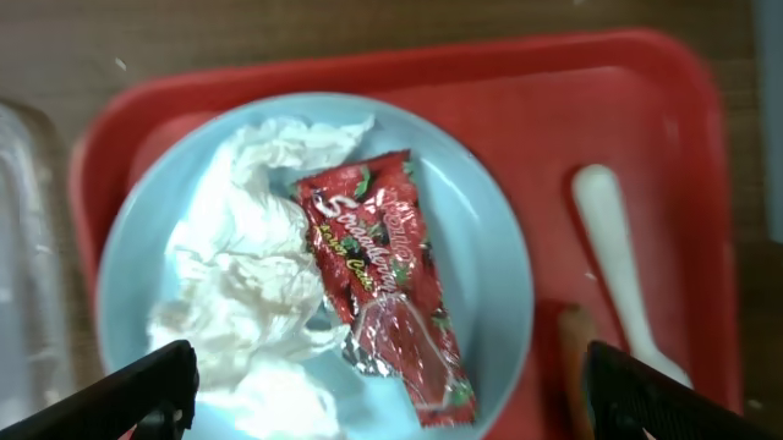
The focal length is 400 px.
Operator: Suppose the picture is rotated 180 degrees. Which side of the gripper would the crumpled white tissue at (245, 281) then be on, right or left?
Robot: right
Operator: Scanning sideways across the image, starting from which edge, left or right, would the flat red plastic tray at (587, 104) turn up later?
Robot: left
